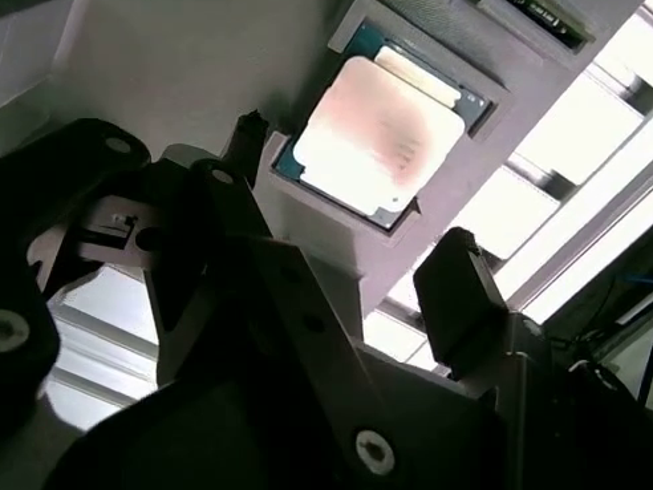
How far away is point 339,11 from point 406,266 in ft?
0.322

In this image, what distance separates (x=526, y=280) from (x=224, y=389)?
0.175 m

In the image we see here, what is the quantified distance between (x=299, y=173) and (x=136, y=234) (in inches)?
2.98

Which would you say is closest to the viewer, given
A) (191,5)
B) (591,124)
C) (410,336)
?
(191,5)

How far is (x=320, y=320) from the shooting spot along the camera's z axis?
0.083m

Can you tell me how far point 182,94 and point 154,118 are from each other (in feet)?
0.043

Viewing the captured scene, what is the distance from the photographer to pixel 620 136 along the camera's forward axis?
0.184 meters

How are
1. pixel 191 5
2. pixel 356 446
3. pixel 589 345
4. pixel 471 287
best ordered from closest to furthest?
pixel 356 446 → pixel 471 287 → pixel 191 5 → pixel 589 345

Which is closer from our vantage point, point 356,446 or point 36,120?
point 356,446

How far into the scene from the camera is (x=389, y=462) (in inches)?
2.59

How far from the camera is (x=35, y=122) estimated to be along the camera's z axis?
0.172 m

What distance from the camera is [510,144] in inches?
7.00

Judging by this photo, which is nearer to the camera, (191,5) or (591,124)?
(191,5)

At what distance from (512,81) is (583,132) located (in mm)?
37

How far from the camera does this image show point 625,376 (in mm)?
1176

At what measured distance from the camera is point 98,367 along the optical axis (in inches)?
9.65

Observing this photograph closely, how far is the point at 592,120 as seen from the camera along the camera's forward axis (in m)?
0.180

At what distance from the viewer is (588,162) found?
7.45 inches

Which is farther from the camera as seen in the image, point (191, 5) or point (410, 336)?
point (410, 336)

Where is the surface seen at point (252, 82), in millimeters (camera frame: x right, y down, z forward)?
(-24, -52, 166)

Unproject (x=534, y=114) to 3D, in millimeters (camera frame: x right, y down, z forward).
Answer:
(68, -43, 172)

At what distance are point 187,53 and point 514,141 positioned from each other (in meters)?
0.110

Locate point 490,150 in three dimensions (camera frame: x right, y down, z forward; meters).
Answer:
(0.055, -0.032, 0.179)
